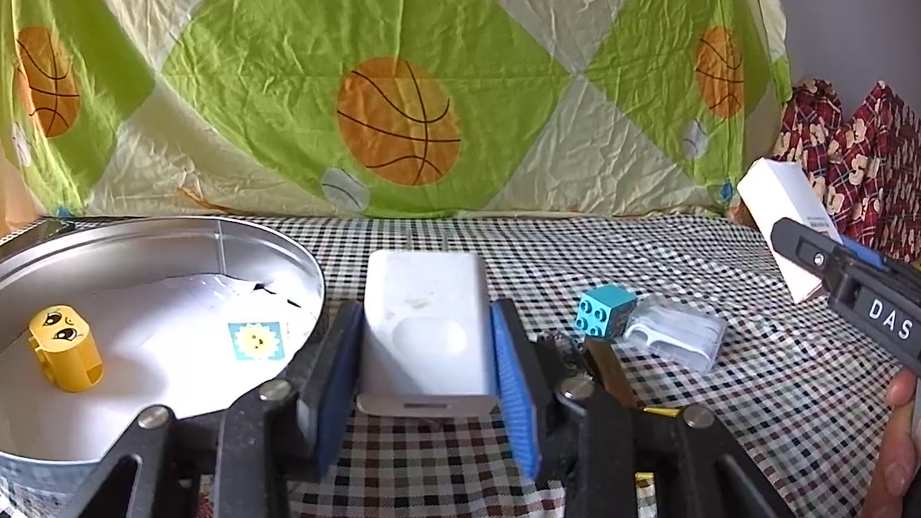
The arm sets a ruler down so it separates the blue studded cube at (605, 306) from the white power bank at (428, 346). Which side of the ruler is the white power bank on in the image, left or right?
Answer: left
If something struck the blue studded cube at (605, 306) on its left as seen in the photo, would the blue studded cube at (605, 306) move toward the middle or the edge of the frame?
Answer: the edge
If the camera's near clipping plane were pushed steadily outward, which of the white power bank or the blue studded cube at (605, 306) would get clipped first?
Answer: the white power bank
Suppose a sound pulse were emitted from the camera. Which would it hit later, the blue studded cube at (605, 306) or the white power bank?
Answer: the blue studded cube
